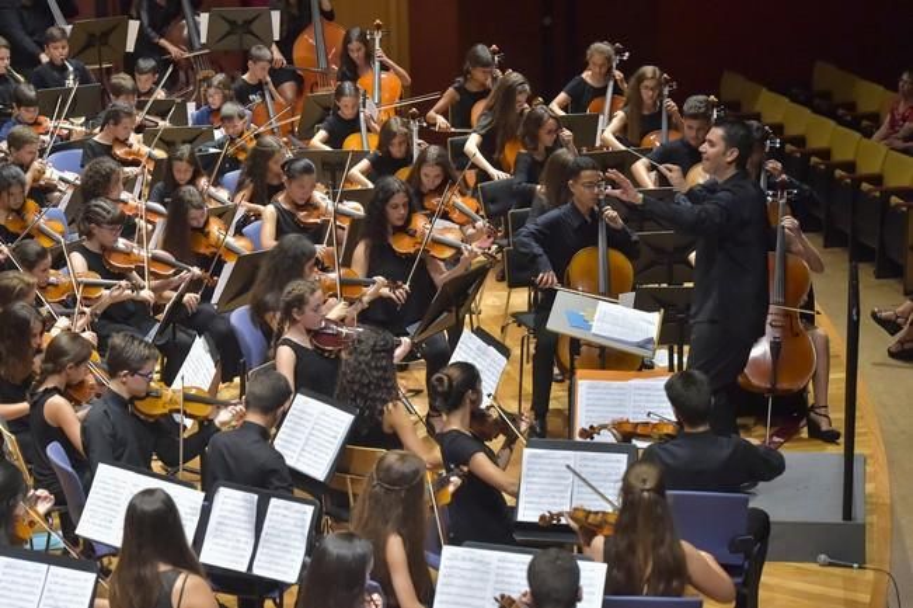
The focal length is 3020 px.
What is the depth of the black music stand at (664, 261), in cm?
1329.7
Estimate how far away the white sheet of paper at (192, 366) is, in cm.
1135.7
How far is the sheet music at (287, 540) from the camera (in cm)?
859.5
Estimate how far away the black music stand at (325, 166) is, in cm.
1630.9
